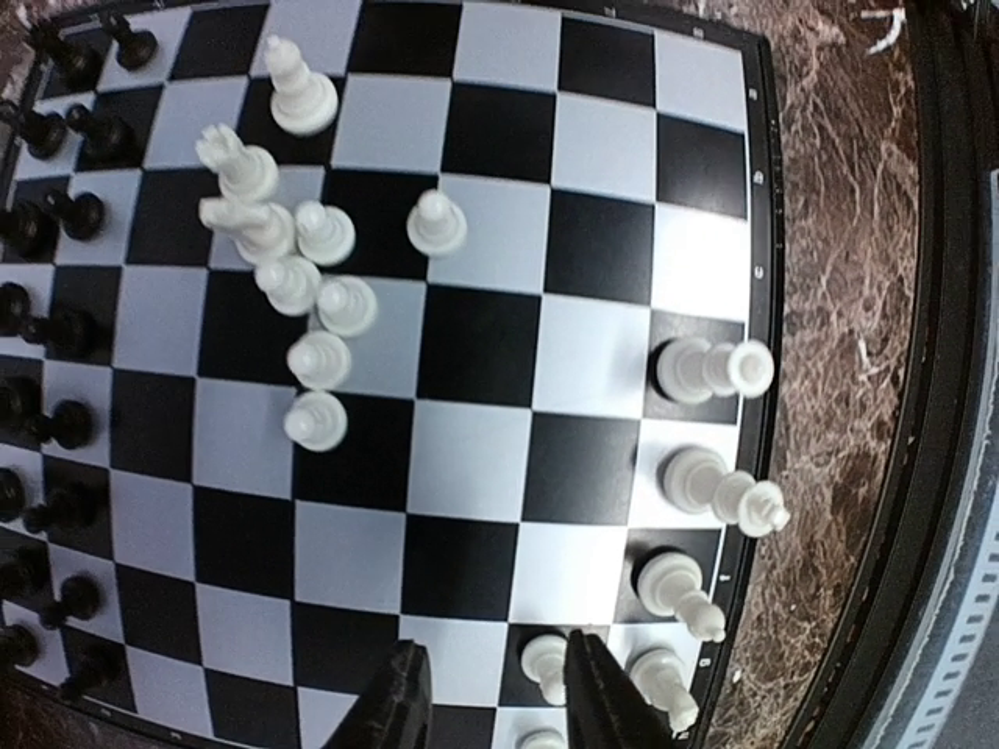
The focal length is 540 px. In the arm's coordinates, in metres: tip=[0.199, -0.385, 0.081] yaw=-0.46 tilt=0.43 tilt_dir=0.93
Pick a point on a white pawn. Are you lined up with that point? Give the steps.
White pawn: pixel (543, 665)
Where the gripper would land: (481, 569)
Error right in the picture ≈ 0.017 m
Error up in the picture ≈ -0.030 m
Picture right, in the arm's axes = (cos(yaw), sin(yaw)) = (cos(-0.46), sin(-0.46)) = (0.896, -0.444)
Picture up, in the arm's axes = (-sin(yaw), cos(yaw)) = (0.444, 0.896)
Move = error right · picture right + error up · picture up = 0.017 · (0.896, -0.444) + (-0.030) · (0.444, 0.896) = (0.002, -0.034) m
Target = tip + move = (0.199, -0.385) + (0.002, -0.034) = (0.201, -0.419) m
Distance to move = √(0.002² + (-0.034)²) = 0.034 m
Lined up (within 0.02 m)? 0.034 ≥ 0.02, so no
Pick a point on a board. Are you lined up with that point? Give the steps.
Board: pixel (601, 250)
Where the gripper would land: (481, 569)
Error right in the picture ≈ 0.035 m
Error up in the picture ≈ 0.090 m
Picture right, in the arm's axes = (cos(yaw), sin(yaw)) = (cos(-0.46), sin(-0.46)) = (0.896, -0.444)
Picture up, in the arm's axes = (-sin(yaw), cos(yaw)) = (0.444, 0.896)
Move = error right · picture right + error up · picture up = 0.035 · (0.896, -0.444) + 0.090 · (0.444, 0.896) = (0.071, 0.065) m
Target = tip + move = (0.199, -0.385) + (0.071, 0.065) = (0.270, -0.320) m
Distance to move = √(0.071² + 0.065²) = 0.096 m
Lined up (within 0.02 m)? 0.096 ≥ 0.02, so no
